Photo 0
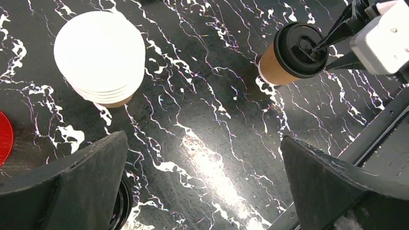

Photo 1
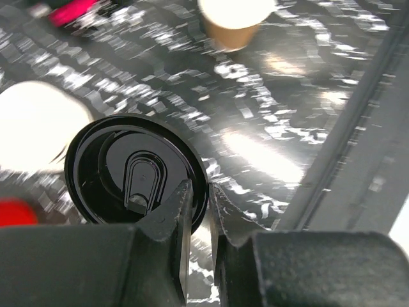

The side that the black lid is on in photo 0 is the right.
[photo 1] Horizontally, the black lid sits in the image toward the left.
